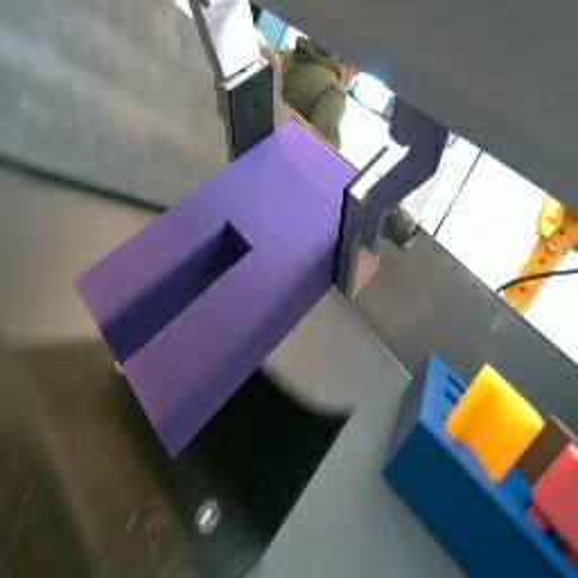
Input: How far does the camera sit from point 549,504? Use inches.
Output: 10.5 inches.
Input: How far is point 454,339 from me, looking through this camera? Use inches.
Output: 20.3 inches.
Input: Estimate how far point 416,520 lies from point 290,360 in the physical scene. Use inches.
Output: 5.6 inches.
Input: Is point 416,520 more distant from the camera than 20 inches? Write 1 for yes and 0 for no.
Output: 0
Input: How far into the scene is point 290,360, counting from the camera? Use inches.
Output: 13.0 inches.
